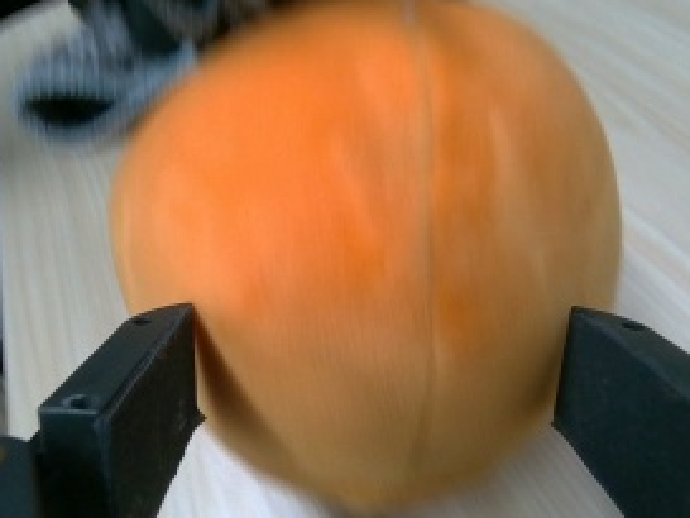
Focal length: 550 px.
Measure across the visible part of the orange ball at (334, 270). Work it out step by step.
True size: about 8.6 cm
Endpoints: (197, 365), (584, 99)
Size in pixels = sqrt((584 - 197)^2 + (365 - 99)^2) = 470 px
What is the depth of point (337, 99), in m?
0.11
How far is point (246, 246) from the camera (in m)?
0.10
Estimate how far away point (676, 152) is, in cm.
19.9
